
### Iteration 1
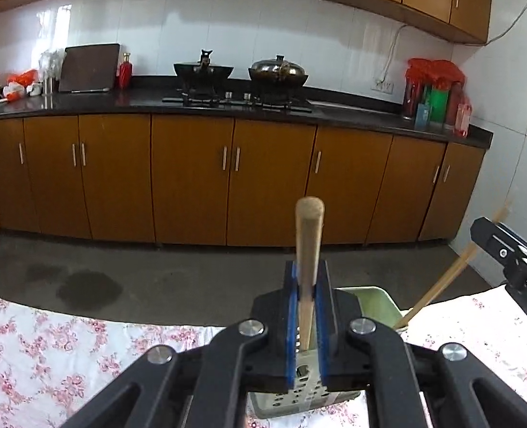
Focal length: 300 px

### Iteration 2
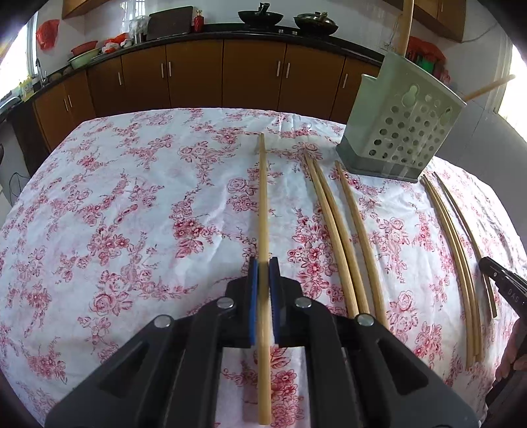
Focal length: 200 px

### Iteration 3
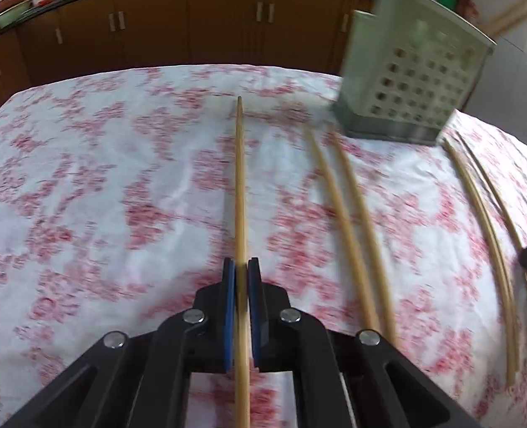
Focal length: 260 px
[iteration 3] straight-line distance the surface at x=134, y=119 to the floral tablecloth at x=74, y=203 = 0.10m
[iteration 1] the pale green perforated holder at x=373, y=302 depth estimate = 0.27m
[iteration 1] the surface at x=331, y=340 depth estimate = 0.08m
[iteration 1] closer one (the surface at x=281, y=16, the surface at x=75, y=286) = the surface at x=75, y=286
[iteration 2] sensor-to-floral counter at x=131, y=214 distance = 0.14m
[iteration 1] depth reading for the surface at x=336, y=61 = 1.65m
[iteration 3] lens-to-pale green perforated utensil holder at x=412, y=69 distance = 0.15m
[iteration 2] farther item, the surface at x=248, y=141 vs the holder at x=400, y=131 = the surface at x=248, y=141
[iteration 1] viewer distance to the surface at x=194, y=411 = 0.05m
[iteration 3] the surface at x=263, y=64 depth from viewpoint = 1.18m
